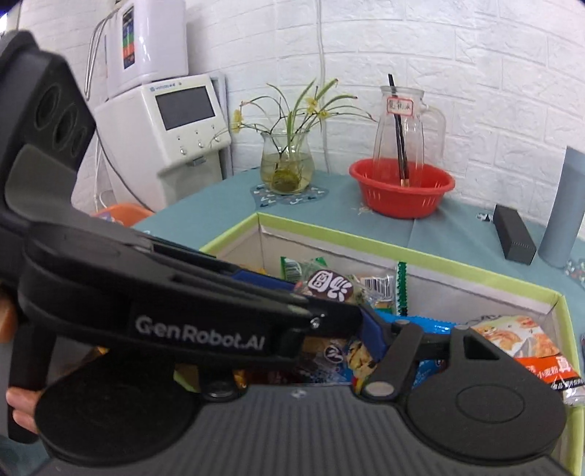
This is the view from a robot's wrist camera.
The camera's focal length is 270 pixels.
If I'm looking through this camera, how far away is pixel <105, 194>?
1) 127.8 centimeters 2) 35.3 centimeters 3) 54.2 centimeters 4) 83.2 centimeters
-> 4)
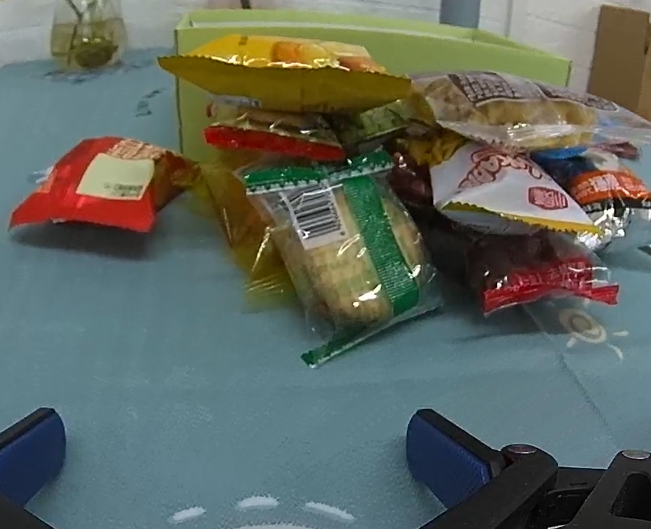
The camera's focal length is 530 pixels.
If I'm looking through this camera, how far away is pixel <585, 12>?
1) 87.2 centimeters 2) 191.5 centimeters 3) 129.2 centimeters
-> 1)
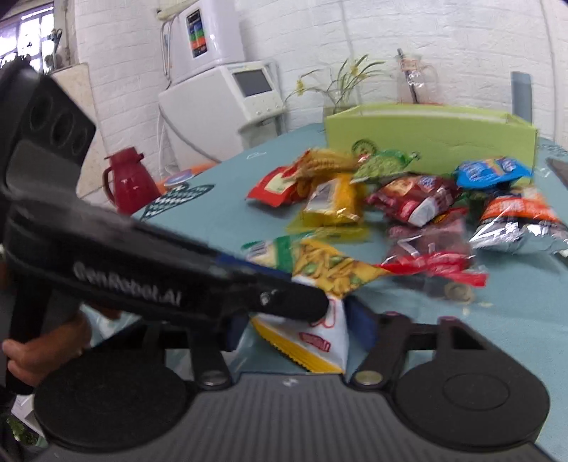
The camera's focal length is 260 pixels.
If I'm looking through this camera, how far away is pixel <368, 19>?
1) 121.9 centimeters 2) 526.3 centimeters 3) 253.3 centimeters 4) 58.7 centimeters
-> 4)
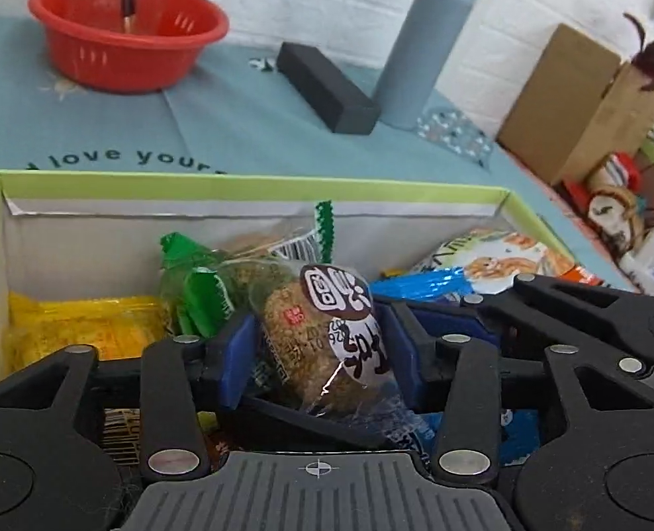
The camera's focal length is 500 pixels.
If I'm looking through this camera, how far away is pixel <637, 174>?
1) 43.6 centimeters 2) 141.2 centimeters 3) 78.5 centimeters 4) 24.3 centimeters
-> 3)
